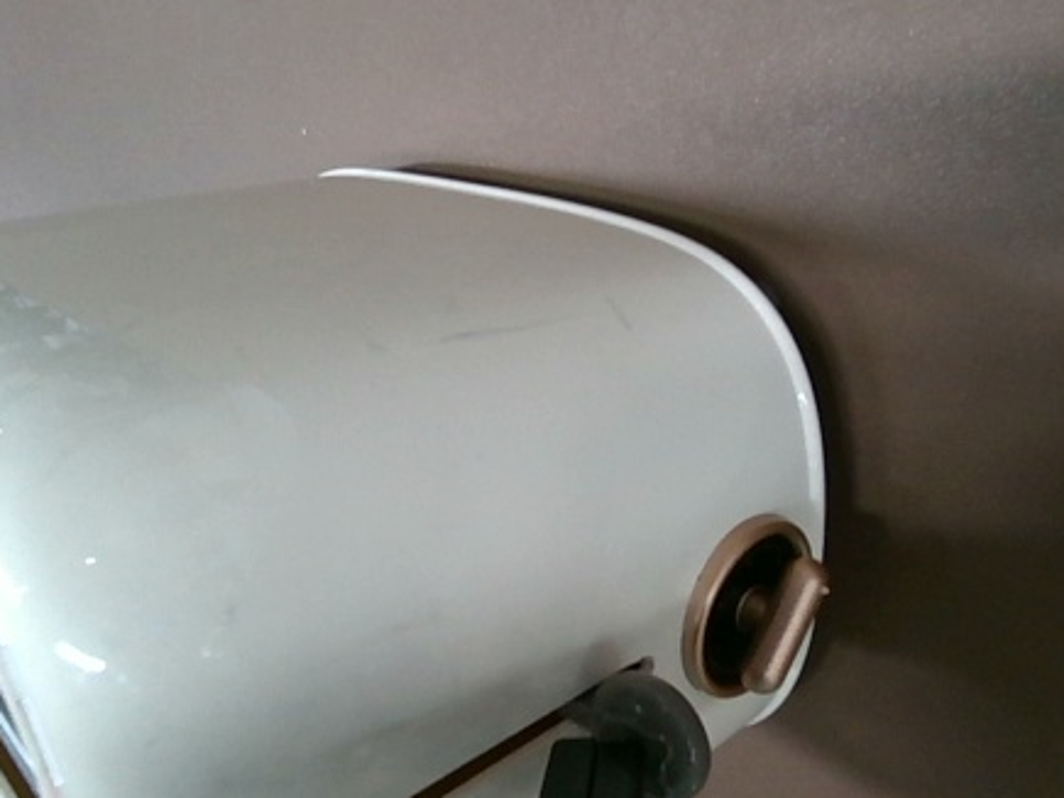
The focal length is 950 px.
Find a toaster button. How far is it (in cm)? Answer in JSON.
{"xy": [783, 625], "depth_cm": 19.4}
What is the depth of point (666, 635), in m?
0.184
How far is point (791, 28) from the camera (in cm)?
20.1
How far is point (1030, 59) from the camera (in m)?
0.169
